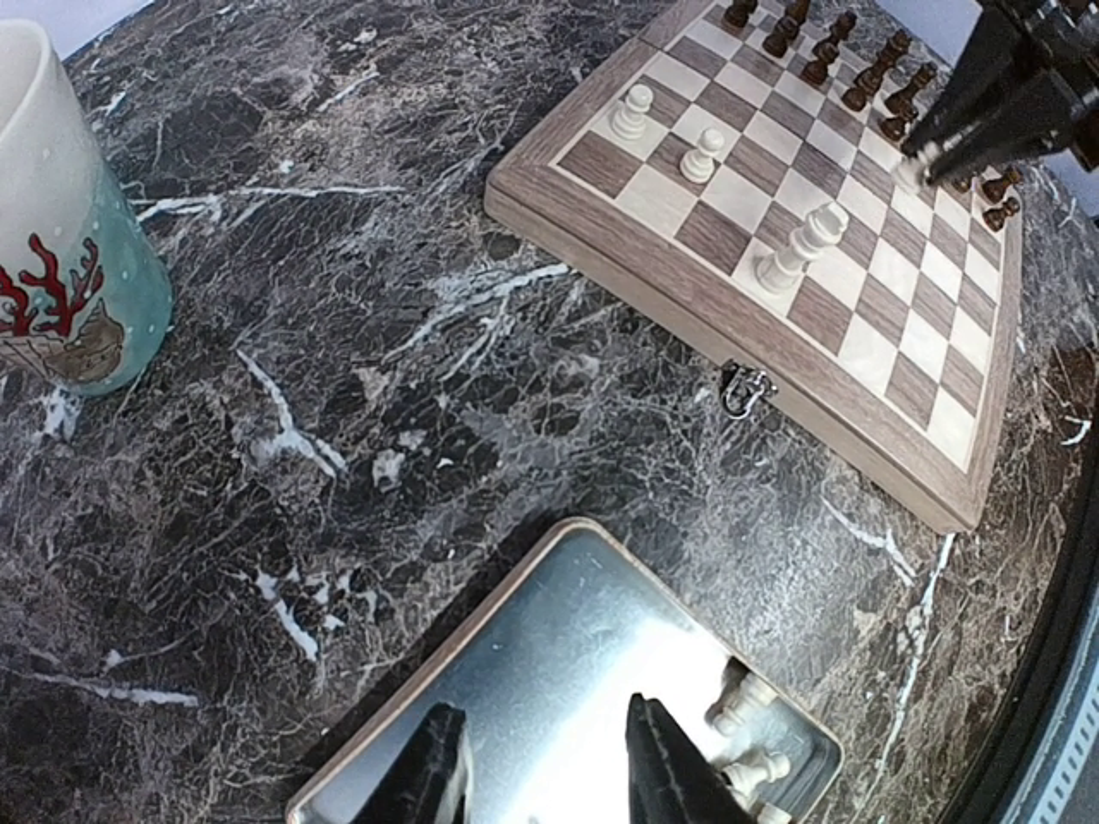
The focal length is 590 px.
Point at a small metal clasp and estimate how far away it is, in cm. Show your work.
Pixel: (746, 387)
Edges: (726, 367), (755, 403)
Span in the image = sqrt((755 - 726)^2 + (403 - 367)^2) = 46 px
Physical span ≈ 2.1 cm
Depth = focal length * physical span / span in the image = 590 * 2.1 / 46 = 26.9 cm
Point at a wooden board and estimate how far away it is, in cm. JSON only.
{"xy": [886, 351], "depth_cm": 24.8}
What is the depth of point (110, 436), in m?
0.208
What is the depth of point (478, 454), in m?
0.231
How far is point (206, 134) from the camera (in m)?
0.257
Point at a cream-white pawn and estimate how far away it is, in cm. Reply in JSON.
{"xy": [699, 162], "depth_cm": 24.8}
